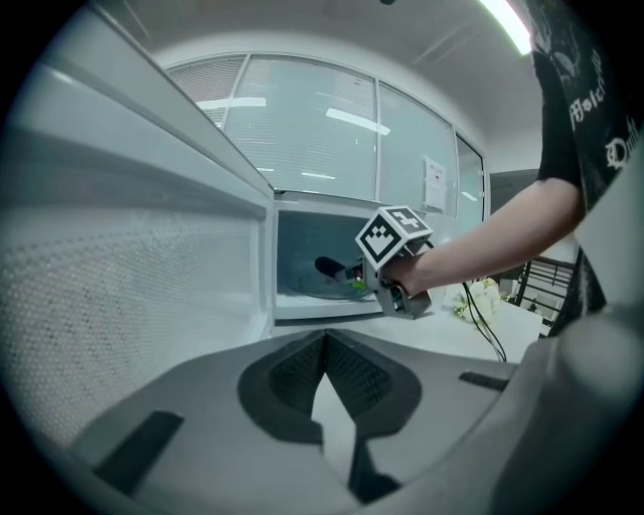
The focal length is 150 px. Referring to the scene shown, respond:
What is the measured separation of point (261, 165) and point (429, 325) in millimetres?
1056

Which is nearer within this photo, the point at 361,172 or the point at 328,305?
the point at 328,305

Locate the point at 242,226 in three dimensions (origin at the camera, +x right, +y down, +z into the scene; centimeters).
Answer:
(-8.4, -3.1, 14.5)

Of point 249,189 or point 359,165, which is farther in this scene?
point 359,165

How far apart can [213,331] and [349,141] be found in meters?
1.178

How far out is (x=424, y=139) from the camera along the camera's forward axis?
101.7cm

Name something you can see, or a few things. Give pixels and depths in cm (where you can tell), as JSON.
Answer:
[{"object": "door", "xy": [121, 302]}, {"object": "eggplant", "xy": [328, 268], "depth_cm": 36.6}]

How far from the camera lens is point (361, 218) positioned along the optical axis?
0.933ft

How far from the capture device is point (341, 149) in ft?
2.873

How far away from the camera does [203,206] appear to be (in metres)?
0.077

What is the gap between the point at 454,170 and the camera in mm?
1175

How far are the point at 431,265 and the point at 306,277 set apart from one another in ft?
1.099

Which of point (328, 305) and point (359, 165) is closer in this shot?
point (328, 305)

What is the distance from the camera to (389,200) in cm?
103.5

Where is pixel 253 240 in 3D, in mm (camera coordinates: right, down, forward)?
(-88, -20, 180)

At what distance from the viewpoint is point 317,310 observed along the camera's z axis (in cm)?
29.2

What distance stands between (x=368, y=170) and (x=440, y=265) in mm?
1006

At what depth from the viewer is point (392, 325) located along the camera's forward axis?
0.301 meters
